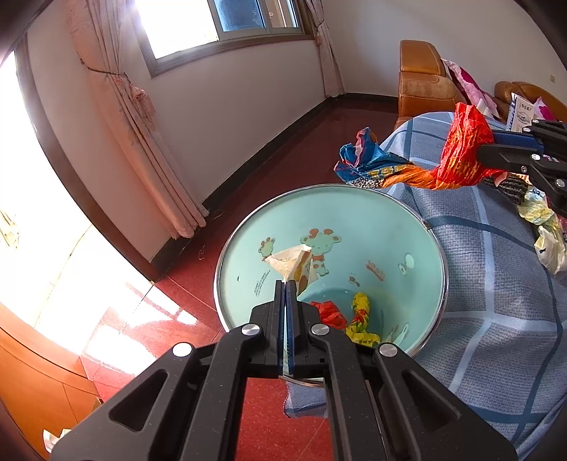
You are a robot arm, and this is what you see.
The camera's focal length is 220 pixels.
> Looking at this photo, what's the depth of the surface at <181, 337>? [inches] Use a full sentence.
The camera is separated from the surface at <181, 337> by 31.3 inches.
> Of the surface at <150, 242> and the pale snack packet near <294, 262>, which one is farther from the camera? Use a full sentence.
Of the two, the pale snack packet near <294, 262> and the surface at <150, 242>, the farther is the surface at <150, 242>.
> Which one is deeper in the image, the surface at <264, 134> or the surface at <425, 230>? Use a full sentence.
Of the surface at <425, 230> and the surface at <264, 134>, the one with the larger depth is the surface at <264, 134>.
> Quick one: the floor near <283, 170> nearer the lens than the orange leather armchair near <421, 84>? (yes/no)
no
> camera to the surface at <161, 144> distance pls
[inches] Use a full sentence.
From the viewpoint of this photo, the surface at <161, 144> is 29.1 inches away.
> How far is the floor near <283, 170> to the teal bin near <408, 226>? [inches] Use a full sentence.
Measured point to point, the floor near <283, 170> and the teal bin near <408, 226> are 51.4 inches apart.
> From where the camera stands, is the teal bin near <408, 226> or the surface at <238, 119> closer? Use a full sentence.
Of the teal bin near <408, 226> and the surface at <238, 119>, the one in front from the camera's view is the teal bin near <408, 226>.
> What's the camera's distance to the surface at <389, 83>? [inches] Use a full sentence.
In camera coordinates, the surface at <389, 83> has a depth of 72.3 inches.
